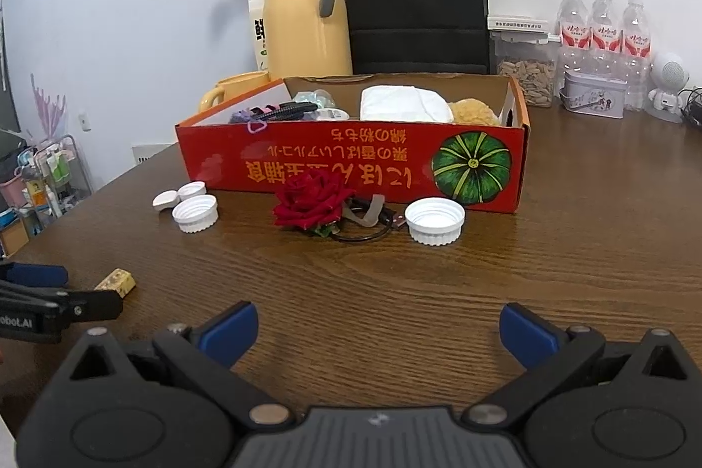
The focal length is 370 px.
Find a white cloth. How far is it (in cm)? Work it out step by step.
Pixel: (408, 104)
Edge pixels: (361, 102), (448, 105)
Apparent span = √((448 - 361)² + (105 - 102)²) = 87 px
Real span ≈ 7.9 cm
Distance from the camera = focal length × real span / apparent span = 370 × 7.9 / 87 = 33.6 cm
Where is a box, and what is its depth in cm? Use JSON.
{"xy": [405, 162], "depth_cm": 28.0}
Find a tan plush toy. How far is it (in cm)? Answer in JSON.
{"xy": [469, 110], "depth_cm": 34.4}
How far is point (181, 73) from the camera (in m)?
0.938
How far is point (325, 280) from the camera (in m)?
0.228
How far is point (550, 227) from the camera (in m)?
0.261
